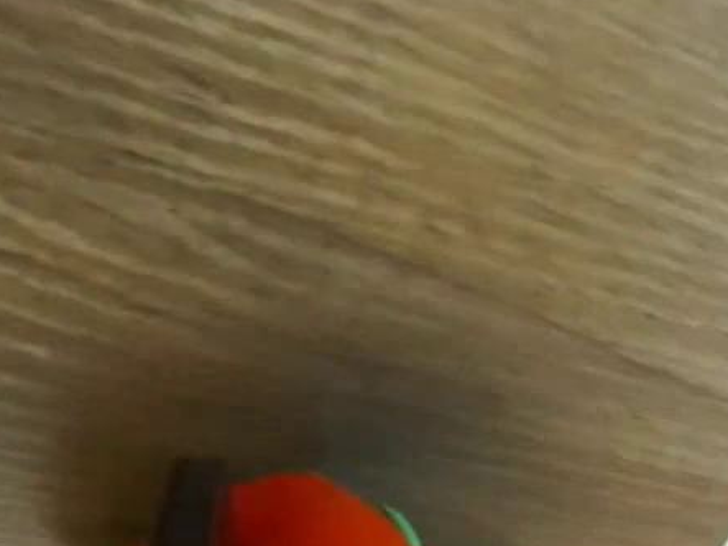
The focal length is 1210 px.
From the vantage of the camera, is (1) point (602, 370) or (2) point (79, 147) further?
(1) point (602, 370)

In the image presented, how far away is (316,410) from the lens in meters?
0.19

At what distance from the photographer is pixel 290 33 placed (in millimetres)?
163

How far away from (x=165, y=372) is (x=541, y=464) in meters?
0.07

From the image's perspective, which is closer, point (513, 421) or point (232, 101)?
point (232, 101)

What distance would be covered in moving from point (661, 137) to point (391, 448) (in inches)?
2.56

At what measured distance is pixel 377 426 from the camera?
19.3cm

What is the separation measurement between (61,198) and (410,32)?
0.172 feet

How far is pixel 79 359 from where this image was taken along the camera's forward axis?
0.556 feet

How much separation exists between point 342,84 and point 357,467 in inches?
2.49

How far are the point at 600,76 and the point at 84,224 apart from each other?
79 millimetres

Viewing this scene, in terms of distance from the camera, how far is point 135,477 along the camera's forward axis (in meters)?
0.18

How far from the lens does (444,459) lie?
200mm

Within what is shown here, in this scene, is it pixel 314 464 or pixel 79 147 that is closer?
pixel 79 147

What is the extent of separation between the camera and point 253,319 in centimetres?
17.7

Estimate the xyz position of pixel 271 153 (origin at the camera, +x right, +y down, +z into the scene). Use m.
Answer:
(-0.013, -0.016, 0.168)

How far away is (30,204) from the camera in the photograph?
159 millimetres

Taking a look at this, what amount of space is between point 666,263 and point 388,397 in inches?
2.04

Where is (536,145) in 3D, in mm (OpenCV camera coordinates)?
(26, -19, 183)

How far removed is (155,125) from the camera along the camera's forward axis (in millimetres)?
161

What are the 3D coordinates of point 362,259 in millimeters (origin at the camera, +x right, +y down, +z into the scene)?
(0, -2, 180)
